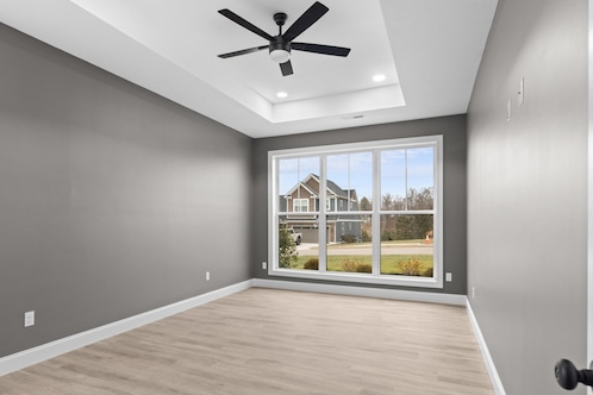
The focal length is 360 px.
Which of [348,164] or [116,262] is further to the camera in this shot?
[348,164]

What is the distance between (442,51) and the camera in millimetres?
3310

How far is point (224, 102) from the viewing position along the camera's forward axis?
4570 millimetres

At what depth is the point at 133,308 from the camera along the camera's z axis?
3.80 m

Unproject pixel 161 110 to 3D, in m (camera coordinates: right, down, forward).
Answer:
(-1.64, -1.05, 4.34)

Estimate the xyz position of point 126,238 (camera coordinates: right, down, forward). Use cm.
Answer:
(-183, 45, 377)

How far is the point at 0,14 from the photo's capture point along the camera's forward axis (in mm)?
2604

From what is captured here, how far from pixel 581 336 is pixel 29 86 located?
376 centimetres

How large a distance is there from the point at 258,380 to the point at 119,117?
2961mm

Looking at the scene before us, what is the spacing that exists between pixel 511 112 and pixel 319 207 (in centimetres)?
416

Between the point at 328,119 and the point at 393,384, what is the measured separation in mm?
3702

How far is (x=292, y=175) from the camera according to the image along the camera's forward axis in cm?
636

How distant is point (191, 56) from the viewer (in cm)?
374

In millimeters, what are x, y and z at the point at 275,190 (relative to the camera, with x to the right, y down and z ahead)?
(-379, -103, 6360)

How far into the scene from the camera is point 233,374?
2.65m

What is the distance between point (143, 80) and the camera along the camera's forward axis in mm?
3862

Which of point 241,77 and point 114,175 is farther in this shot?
point 241,77

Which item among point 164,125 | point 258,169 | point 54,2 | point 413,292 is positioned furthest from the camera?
point 258,169

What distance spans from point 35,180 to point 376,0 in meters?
3.15

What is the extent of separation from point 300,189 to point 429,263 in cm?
237

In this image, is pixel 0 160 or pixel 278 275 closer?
pixel 0 160

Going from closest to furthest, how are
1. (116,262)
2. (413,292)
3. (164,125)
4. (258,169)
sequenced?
(116,262) < (164,125) < (413,292) < (258,169)

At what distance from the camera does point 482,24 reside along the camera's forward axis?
2.88 meters
